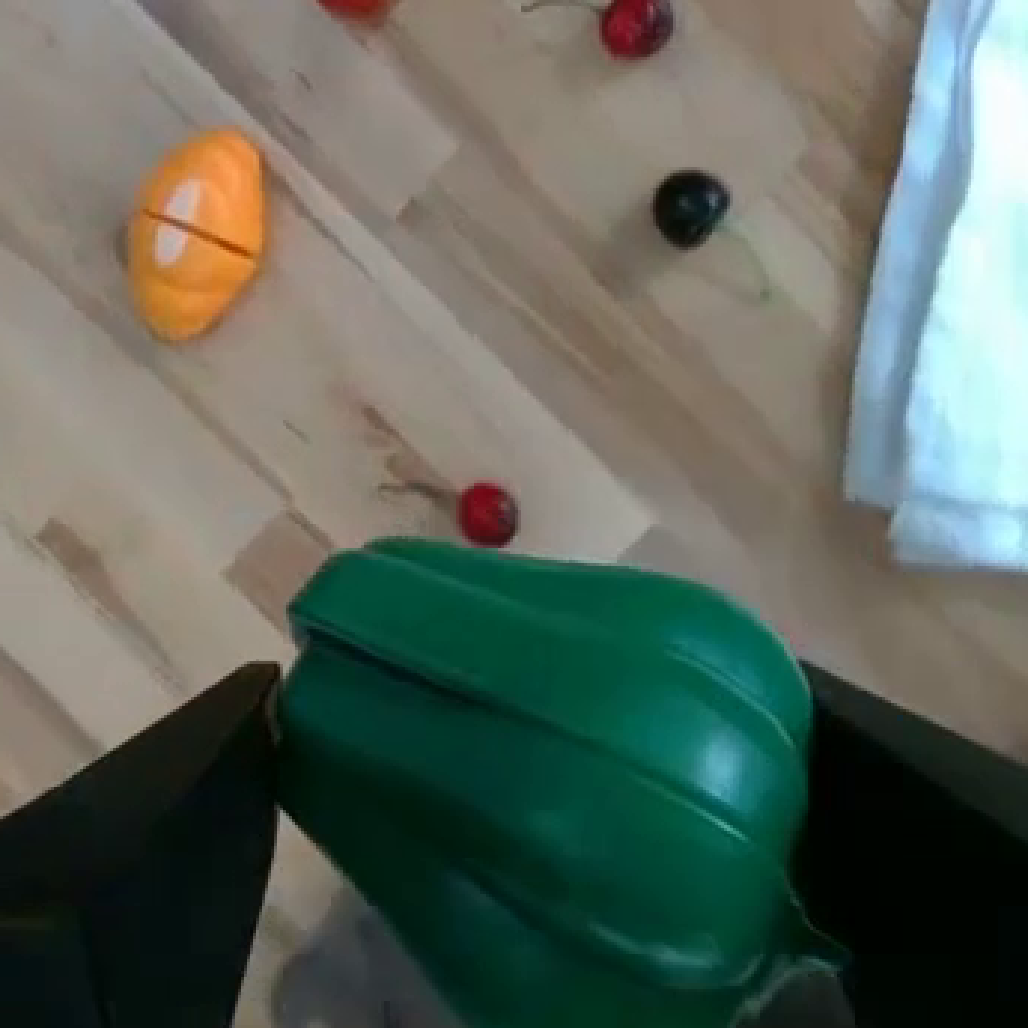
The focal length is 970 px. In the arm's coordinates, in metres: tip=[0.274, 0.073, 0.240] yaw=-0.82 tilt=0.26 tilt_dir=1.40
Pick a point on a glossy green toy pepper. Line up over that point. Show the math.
Glossy green toy pepper: pixel (549, 710)
Spot straight below the gripper: (537, 703)
Error right in the image ≈ 0.003 m
Error up in the image ≈ 0.009 m
Image right, in the arm's axes = (cos(yaw), sin(yaw)) = (cos(-0.82), sin(-0.82)) = (0.682, -0.731)
Image up, in the arm's axes = (-sin(yaw), cos(yaw)) = (0.731, 0.682)
Move = error right × image right + error up × image up = 0.003 × (0.682, -0.731) + 0.009 × (0.731, 0.682) = (0.009, 0.004) m
Target = tip + move = (0.274, 0.073) + (0.009, 0.004) = (0.283, 0.077) m
Length of the move = √(0.009² + 0.004²) = 0.010 m
Lined up before moving (within 0.02 m)? 0.010 < 0.02, so yes
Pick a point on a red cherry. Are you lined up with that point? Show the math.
Red cherry: pixel (490, 508)
Spot straight below the gripper: (537, 703)
Error right in the image ≈ -0.033 m
Error up in the image ≈ -0.006 m (measured in the arm's xy plane; from this camera angle, the point appears above the landing spot)
Image right, in the arm's axes = (cos(yaw), sin(yaw)) = (cos(-0.82), sin(-0.82)) = (0.682, -0.731)
Image up, in the arm's axes = (-sin(yaw), cos(yaw)) = (0.731, 0.682)
Move = error right × image right + error up × image up = -0.033 × (0.682, -0.731) + (-0.006) × (0.731, 0.682) = (-0.027, 0.020) m
Target = tip + move = (0.274, 0.073) + (-0.027, 0.020) = (0.247, 0.093) m
Length of the move = √((-0.027)² + 0.020²) = 0.034 m
Lined up (within 0.02 m)? 0.034 ≥ 0.02, so no
